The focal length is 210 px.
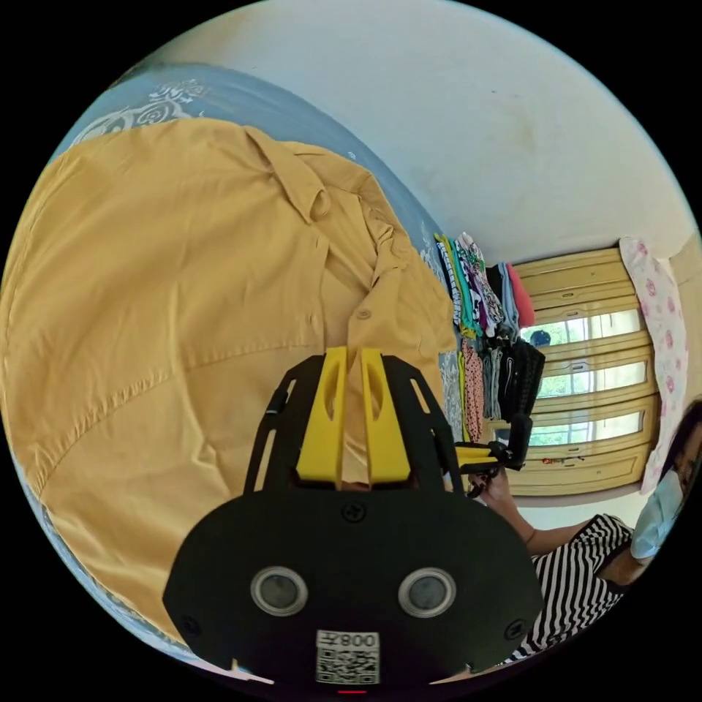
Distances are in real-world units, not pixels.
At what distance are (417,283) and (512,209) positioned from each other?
901 mm

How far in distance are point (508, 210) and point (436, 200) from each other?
0.428 m

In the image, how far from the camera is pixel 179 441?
0.116 meters

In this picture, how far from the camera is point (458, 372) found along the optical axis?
724 mm

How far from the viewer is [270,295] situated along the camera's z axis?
189mm

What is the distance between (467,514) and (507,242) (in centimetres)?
161.1

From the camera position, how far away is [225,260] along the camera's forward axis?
152 mm

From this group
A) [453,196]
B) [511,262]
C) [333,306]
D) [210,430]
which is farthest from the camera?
[511,262]

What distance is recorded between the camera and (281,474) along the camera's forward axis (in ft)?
0.199

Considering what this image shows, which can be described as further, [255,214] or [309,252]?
[309,252]

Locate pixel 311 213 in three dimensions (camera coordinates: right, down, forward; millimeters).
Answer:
(-53, -187, 226)

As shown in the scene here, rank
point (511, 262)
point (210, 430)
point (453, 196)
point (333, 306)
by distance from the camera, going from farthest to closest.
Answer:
point (511, 262)
point (453, 196)
point (333, 306)
point (210, 430)

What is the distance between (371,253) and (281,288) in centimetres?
19.3

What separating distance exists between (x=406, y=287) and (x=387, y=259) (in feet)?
0.306

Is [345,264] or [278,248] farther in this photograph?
[345,264]

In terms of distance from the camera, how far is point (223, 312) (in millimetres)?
153

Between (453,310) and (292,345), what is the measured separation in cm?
68.9

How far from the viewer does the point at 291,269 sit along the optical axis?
0.680 ft

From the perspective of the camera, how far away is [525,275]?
123.9 cm

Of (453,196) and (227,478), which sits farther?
(453,196)

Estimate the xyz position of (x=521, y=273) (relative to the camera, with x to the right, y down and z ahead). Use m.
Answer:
(1.379, -0.691, 1.264)

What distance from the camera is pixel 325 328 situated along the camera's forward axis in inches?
9.64

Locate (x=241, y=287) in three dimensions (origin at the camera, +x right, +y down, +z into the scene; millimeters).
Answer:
(-100, -65, 164)
